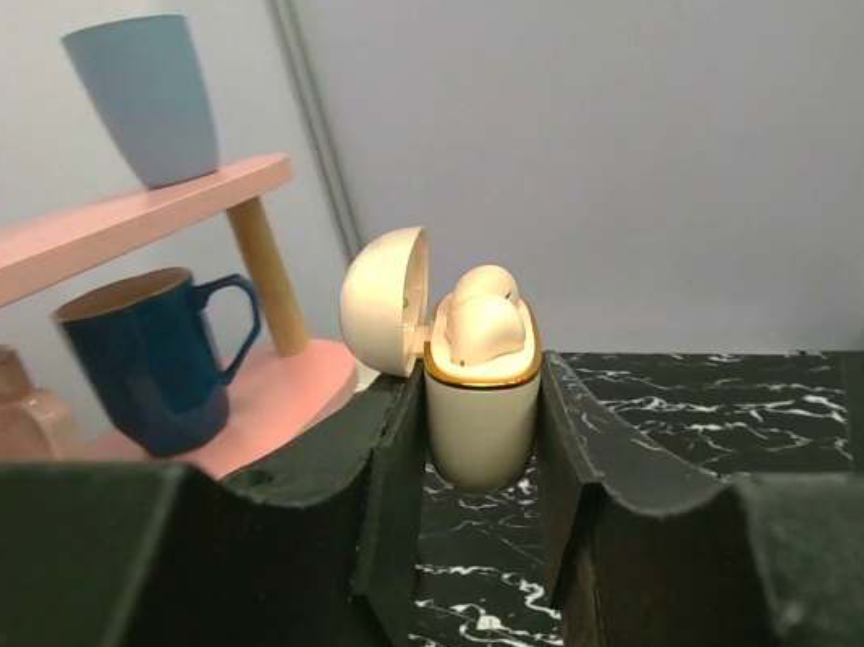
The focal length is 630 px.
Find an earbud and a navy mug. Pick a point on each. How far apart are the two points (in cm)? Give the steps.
Earbud: at (482, 327), depth ≈ 11.6 cm
Navy mug: at (138, 329), depth ≈ 38.4 cm
Difference across the image ≈ 21.4 cm
Depth difference = 38.4 - 11.6 = 26.8 cm
Straight-line distance = sqrt(difference across the image^2 + depth difference^2) = sqrt(21.4^2 + 26.8^2) = 34.3 cm
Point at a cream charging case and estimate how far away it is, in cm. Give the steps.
Position in the image: (482, 401)
Edges: (376, 240), (530, 454)
Apparent size = sqrt((530 - 376)^2 + (454 - 240)^2) = 264 px
True size ≈ 5.1 cm
Depth = focal length * true size / apparent size = 630 * 5.1 / 264 = 12.2 cm
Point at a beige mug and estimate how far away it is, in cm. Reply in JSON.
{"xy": [20, 421], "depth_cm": 30.5}
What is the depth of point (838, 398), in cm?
63.9
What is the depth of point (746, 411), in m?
0.652
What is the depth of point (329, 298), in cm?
99.8
